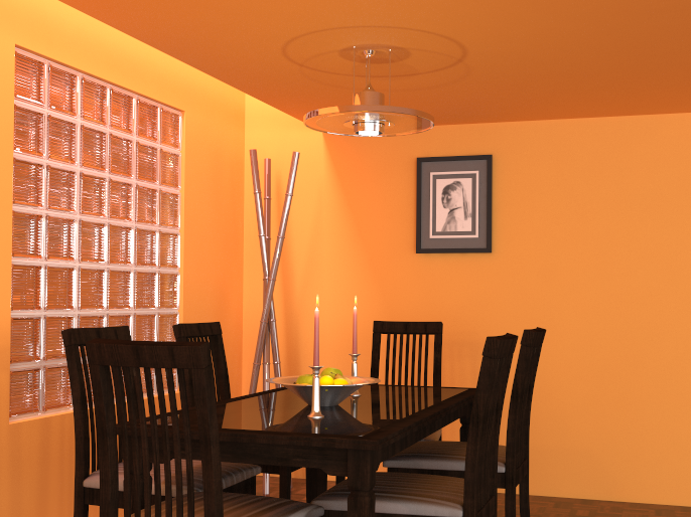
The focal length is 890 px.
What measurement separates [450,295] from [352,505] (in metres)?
2.27

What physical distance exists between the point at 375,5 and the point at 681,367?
2219 millimetres

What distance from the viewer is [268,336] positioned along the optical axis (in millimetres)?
4184

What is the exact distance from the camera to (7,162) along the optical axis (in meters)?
2.97

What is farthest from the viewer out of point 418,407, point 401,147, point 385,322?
point 401,147

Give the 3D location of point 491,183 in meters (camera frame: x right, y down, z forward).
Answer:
(0.67, -0.35, 4.11)

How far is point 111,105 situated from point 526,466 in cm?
207

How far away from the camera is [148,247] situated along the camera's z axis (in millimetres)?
3764

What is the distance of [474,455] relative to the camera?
81.6 inches

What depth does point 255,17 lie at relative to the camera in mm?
2668

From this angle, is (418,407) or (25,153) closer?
(418,407)

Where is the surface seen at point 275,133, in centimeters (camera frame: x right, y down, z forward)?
(-35, -63, 452)

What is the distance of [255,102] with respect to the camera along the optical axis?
457cm

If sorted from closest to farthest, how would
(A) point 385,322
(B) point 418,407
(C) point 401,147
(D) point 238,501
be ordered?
1. (D) point 238,501
2. (B) point 418,407
3. (A) point 385,322
4. (C) point 401,147

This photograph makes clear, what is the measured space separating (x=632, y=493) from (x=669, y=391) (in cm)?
48

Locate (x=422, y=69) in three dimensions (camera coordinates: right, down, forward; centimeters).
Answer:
(28, -68, 322)

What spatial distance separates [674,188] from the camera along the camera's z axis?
3.85 metres

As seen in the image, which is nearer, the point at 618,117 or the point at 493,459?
the point at 493,459

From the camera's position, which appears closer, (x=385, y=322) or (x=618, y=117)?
(x=385, y=322)

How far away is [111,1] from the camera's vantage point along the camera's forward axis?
255 cm

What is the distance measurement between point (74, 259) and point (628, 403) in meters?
2.39

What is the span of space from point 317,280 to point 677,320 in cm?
169

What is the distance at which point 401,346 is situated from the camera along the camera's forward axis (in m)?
3.54
